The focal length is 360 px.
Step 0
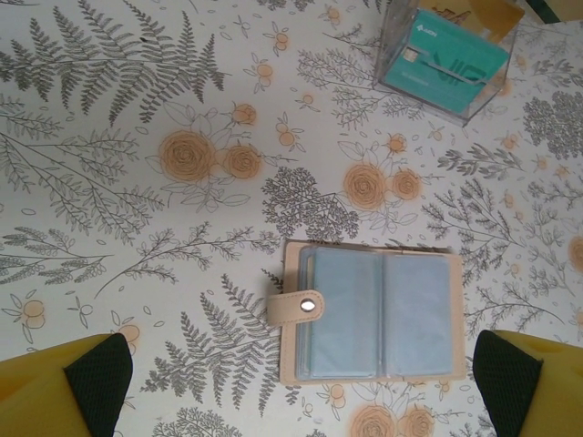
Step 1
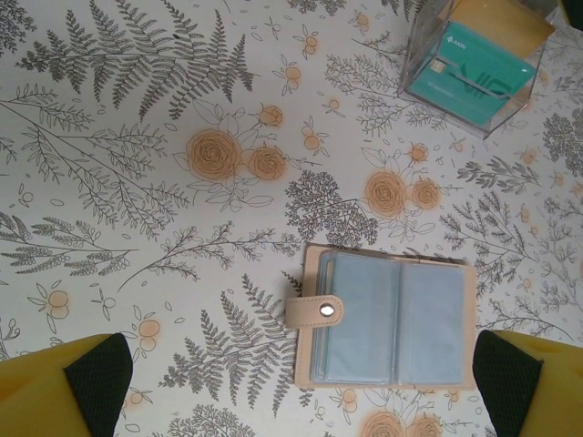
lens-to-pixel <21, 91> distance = 9.1 in
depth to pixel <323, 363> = 10.2 in
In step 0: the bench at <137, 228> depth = 9.6 in
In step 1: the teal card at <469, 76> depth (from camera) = 12.3 in
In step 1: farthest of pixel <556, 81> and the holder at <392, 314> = Pixel <556, 81>
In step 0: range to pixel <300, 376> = 10.1 in
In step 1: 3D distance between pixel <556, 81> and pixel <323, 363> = 16.0 in
